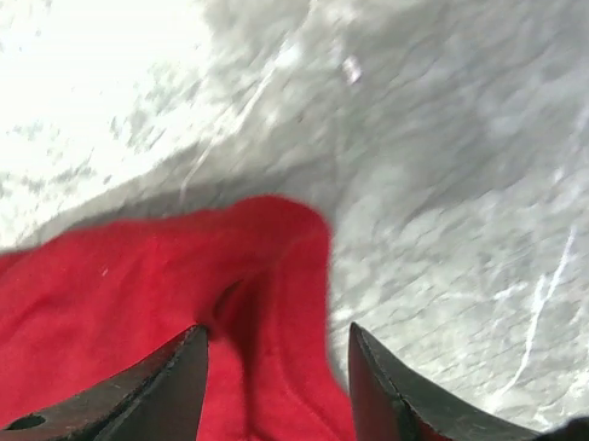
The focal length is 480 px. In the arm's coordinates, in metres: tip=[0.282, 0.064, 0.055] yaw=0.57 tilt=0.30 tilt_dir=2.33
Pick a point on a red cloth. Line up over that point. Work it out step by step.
Red cloth: at (1, 336)
Going straight down, the gripper lands at: (286, 268)
Offset right in the image: about -0.122 m
Offset up in the image: about -0.033 m
Image right, in the arm's axes = (cos(yaw), sin(yaw)) = (cos(0.57), sin(0.57)) = (0.842, 0.540)
Image up, in the arm's axes = (-sin(yaw), cos(yaw)) = (-0.540, 0.842)
Move = offset right * image right + offset up * image up = -0.122 * (0.842, 0.540) + (-0.033) * (-0.540, 0.842) = (-0.085, -0.094) m
Goal = tip + move = (0.282, 0.064) + (-0.085, -0.094) = (0.197, -0.030) m
Distance to move = sqrt((-0.085)^2 + (-0.094)^2) = 0.127 m
Lined up before the move (within 0.02 m)? 0.127 >= 0.02, so no
